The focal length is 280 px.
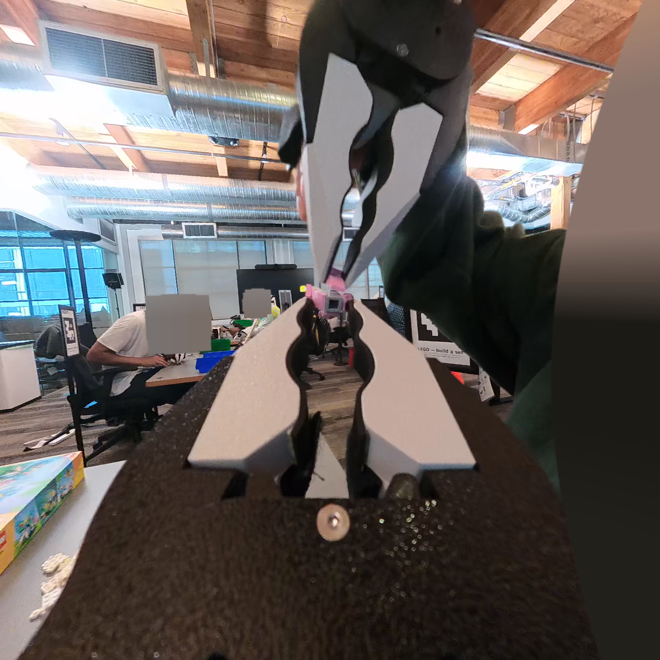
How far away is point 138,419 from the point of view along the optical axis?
207.5cm

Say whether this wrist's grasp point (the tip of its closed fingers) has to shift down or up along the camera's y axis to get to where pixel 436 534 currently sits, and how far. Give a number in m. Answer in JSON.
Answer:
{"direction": "down", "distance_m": 0.051}

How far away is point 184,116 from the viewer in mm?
2203

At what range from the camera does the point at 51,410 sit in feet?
10.270

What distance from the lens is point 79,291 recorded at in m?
4.836

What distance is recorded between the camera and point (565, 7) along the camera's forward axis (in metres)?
2.009

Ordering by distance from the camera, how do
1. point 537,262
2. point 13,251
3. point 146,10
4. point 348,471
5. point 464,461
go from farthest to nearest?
1. point 13,251
2. point 146,10
3. point 348,471
4. point 537,262
5. point 464,461

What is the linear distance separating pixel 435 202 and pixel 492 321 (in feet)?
0.502

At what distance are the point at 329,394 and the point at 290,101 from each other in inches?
111.11

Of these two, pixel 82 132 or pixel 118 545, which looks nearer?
pixel 118 545

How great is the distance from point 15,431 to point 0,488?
3.234 m

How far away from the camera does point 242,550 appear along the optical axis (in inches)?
1.81

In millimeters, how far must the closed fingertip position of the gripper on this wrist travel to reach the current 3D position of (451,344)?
825

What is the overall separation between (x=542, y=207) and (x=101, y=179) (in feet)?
22.690

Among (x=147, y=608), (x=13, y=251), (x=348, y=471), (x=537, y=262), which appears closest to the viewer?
(x=147, y=608)

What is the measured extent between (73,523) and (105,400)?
5.686 ft

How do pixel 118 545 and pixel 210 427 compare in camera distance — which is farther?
pixel 210 427

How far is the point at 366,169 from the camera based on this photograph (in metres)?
0.177

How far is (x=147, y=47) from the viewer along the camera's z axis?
6.219ft

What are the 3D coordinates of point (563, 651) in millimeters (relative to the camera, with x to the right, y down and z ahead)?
(31, 43, 37)

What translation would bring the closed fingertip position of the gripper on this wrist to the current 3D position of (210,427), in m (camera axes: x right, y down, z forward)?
(-0.031, 0.040, -0.081)

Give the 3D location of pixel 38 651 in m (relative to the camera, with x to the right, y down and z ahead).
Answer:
(-0.042, 0.046, 0.040)

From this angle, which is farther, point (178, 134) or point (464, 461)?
point (178, 134)

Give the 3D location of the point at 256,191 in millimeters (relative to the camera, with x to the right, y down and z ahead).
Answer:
(-1187, -2244, 4501)

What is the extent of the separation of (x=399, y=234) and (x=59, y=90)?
114.48 inches

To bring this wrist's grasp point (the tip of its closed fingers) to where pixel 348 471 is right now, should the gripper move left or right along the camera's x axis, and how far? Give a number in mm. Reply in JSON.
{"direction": "right", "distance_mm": 38}

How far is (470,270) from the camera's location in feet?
0.988
